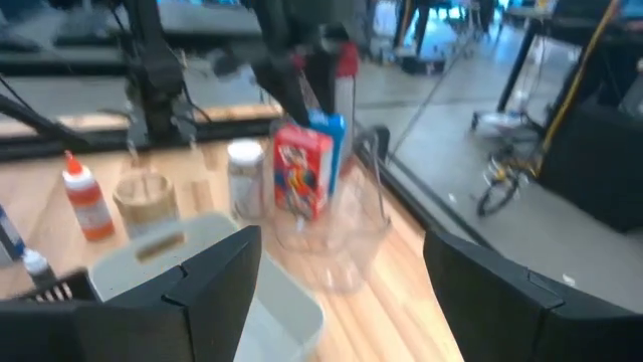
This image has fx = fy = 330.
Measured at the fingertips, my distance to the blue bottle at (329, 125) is 38 cm.
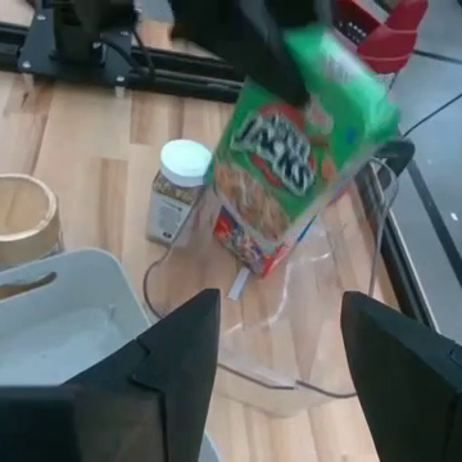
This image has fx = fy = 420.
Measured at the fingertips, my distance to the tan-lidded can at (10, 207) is 25 cm.
